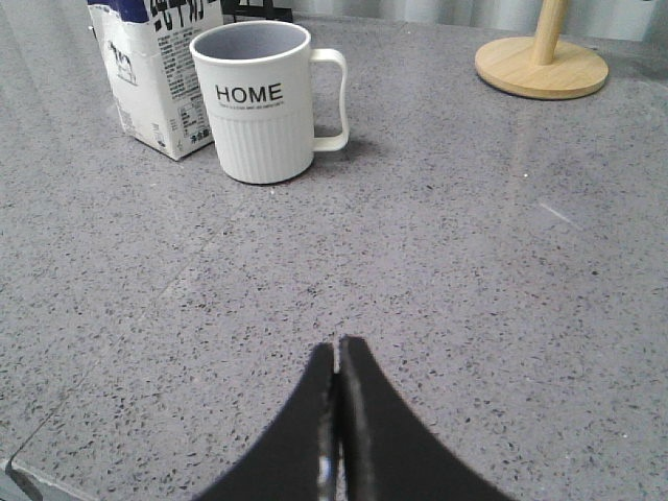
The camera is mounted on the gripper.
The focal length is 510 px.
[INFO] closer one (point [349, 440], point [128, 405]): point [349, 440]
[INFO] measured depth of point [183, 281]: 0.307 m
[INFO] point [414, 169] distance to camera: 0.393 m
[INFO] point [463, 434] depth (from camera): 0.224 m
